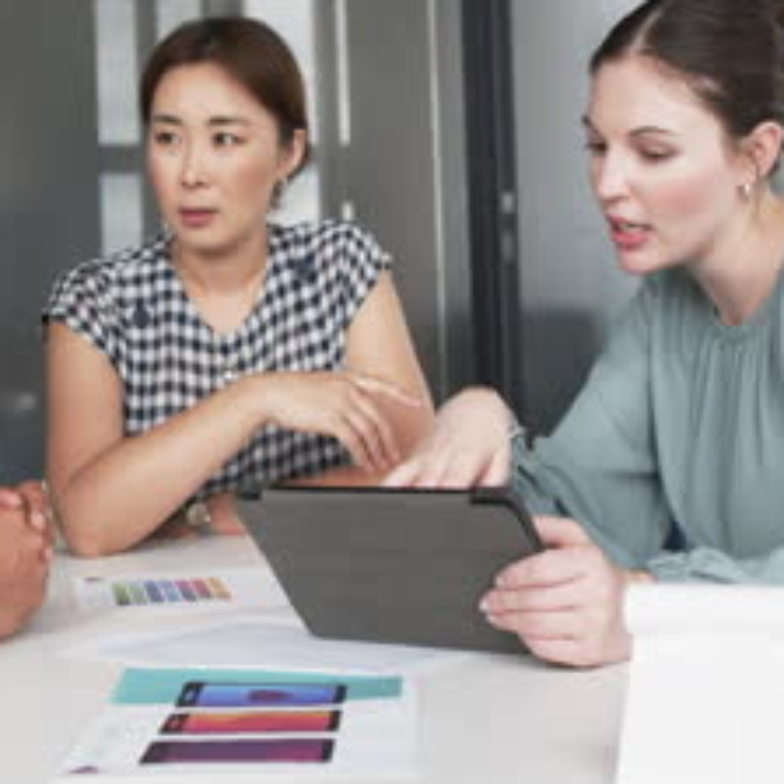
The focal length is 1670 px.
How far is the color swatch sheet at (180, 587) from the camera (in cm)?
186.7
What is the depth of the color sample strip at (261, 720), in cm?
126.7
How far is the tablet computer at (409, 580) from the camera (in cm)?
142.6
